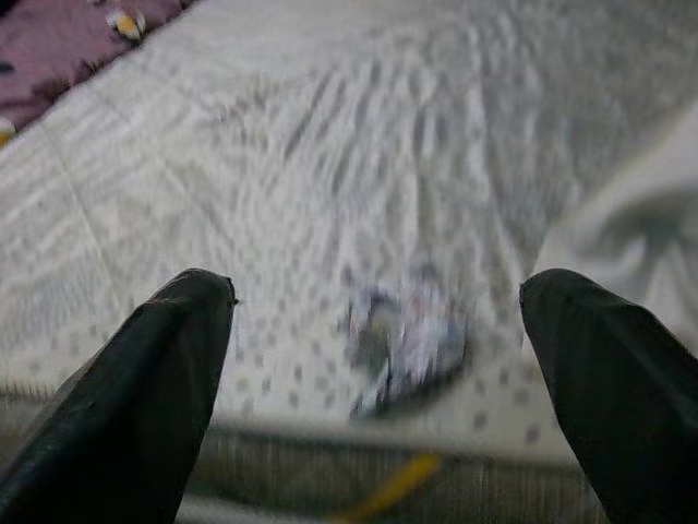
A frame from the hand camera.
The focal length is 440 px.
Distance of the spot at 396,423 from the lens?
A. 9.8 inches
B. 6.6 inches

A

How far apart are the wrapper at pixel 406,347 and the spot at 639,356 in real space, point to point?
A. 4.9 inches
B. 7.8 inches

B

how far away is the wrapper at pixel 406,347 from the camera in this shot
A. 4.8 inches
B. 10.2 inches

B

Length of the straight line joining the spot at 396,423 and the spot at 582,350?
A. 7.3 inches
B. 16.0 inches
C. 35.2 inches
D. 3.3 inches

A

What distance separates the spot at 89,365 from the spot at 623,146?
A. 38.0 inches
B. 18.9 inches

B

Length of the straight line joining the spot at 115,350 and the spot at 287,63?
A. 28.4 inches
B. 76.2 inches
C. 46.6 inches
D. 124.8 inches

A

